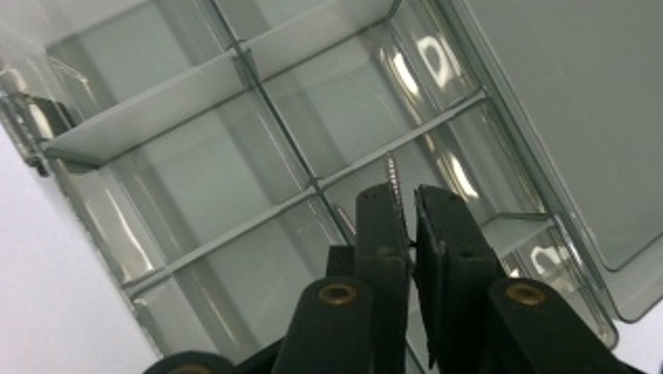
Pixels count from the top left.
Tell me the distance between the camera and the organizer box at 268,155. [inches] A rough figure will do. 7
Estimate how far from the lens the spot at pixel 17,372 is. [inches] A rough figure will do. 7
Tell me the distance from the viewpoint to the spot at pixel 61,130. [inches] A rough figure will do. 6
Length of the straight line joining the spot at pixel 61,130 and the organizer box at 268,155? [inches] A rough figure will do. 3
Let me know the depth of the spot at pixel 316,63. [inches] A rough figure will do. 7
what depth is the spot at pixel 335,232 at
[inches] A rough figure will do. 7
